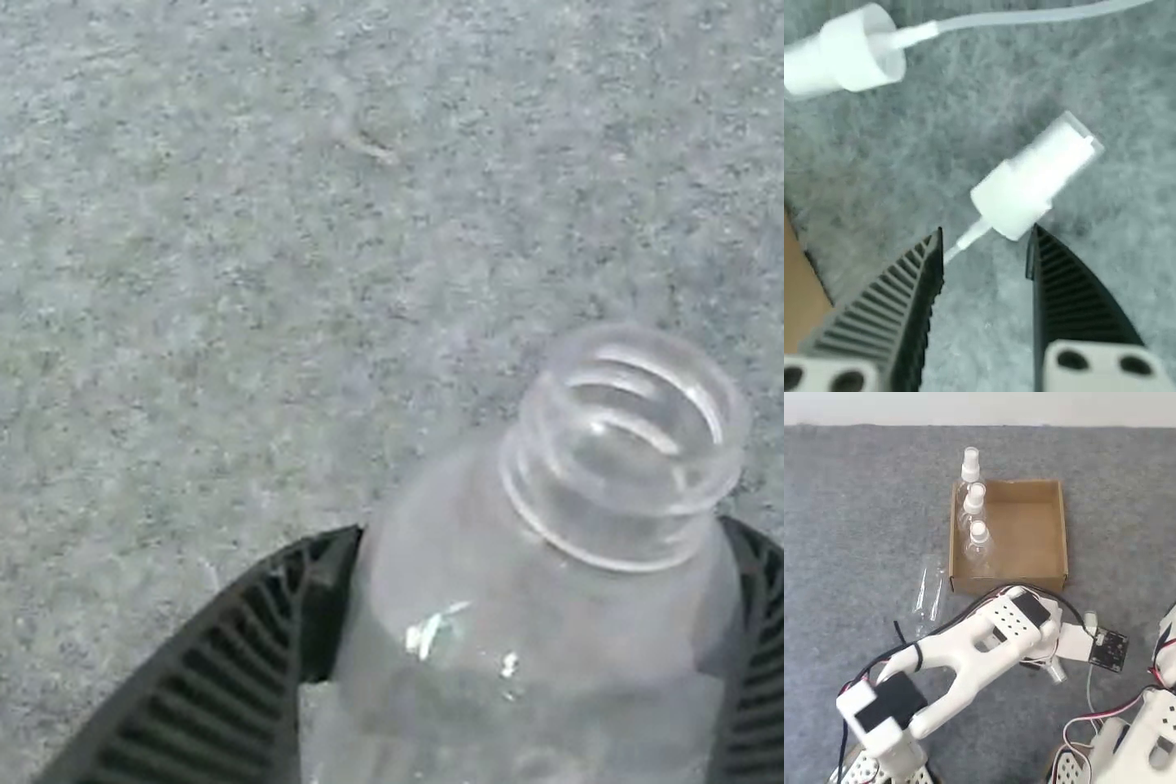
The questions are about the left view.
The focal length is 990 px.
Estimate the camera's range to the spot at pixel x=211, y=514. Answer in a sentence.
The spot at pixel x=211, y=514 is at a depth of 275 mm.
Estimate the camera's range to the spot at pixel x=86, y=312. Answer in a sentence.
The spot at pixel x=86, y=312 is at a depth of 315 mm.
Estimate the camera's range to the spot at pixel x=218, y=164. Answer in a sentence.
The spot at pixel x=218, y=164 is at a depth of 331 mm.
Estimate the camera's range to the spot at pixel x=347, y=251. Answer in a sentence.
The spot at pixel x=347, y=251 is at a depth of 305 mm.
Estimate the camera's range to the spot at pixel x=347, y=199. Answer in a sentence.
The spot at pixel x=347, y=199 is at a depth of 314 mm.
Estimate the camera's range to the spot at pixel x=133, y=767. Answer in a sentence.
The spot at pixel x=133, y=767 is at a depth of 91 mm.
